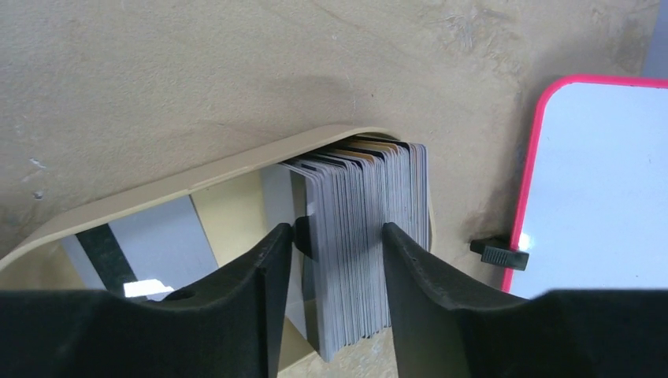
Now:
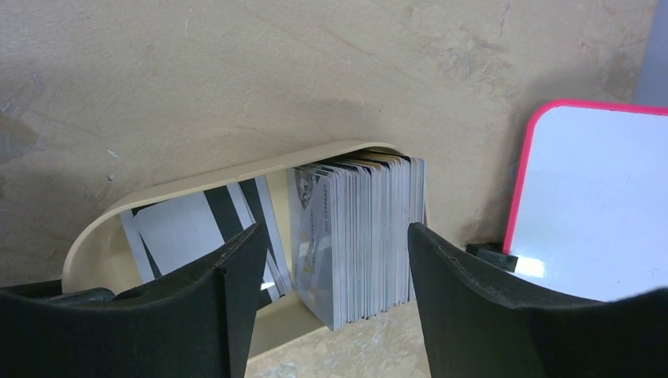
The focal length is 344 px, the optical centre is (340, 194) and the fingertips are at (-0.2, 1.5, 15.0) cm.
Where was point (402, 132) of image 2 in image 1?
[398, 119]
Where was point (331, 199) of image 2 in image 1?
[316, 203]
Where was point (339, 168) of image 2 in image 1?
[324, 164]
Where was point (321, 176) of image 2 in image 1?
[302, 176]
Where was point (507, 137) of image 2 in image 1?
[514, 119]
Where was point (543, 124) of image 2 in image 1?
[553, 104]
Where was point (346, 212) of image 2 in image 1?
[335, 216]
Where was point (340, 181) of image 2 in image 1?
[325, 181]
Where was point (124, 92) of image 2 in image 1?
[45, 84]
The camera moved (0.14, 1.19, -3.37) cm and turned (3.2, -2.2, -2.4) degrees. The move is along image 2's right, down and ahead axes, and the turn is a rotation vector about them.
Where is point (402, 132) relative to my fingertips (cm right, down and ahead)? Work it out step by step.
Match in image 1: (398, 119)
Lens distortion: small
Without the rotation = (398, 119) rotated by (-3.2, 2.2, 2.4) degrees = (414, 141)
Shift in x = 414 - 402 = 12 px
Pixels from centre = 414 - 340 = 74 px
Depth = (focal length * move right - pixels from centre * move ahead) / shift = (344 * 0.14 - 74 * (-3.37)) / 12 = (48.16 - (-249.38)) / 12 = 297.54 / 12 = 24.8 cm
Right of the camera = (x - centre x) * depth / focal length = (402 - 340) * 24.8 / 344 = 4.5 cm
Down from the camera = (y - centre y) * depth / focal length = (132 - 194) * 24.8 / 344 = -4.5 cm
Offset = (right, down, depth) - fingertips = (4.5, -4.5, 24.8) - (-0.2, 1.5, 15.0) = (4.7, -6.0, 9.8) cm
Between the fingers? no
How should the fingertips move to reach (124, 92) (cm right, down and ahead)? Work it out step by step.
Match in image 1: (45, 84)
Lens distortion: small
Without the rotation = (45, 84) rotated by (-3.2, 2.2, 2.4) degrees = (76, 97)
Shift in x = 76 - 124 = -48 px
Pixels from centre = 76 - 340 = -264 px
Depth = (focal length * move right - pixels from centre * move ahead) / shift = (344 * 0.14 - (-264) * (-3.37)) / (-48) = (48.16 - 889.68) / (-48) = -841.52 / (-48) = 17.5 cm
Right of the camera ~ -11.1 cm
Down from the camera ~ -5.3 cm
Offset = (right, down, depth) - fingertips = (-11.1, -5.3, 17.5) - (-0.2, 1.5, 15.0) = (-10.9, -6.8, 2.5) cm
Between the fingers? no
